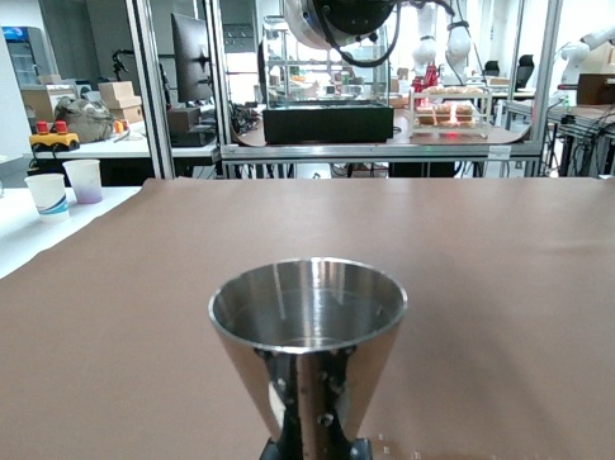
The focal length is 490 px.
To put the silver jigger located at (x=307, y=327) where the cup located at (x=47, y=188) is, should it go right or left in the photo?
Left
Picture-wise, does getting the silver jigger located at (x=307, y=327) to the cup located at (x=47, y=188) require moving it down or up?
Up
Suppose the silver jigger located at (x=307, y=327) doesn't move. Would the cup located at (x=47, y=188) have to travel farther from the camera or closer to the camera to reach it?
Closer
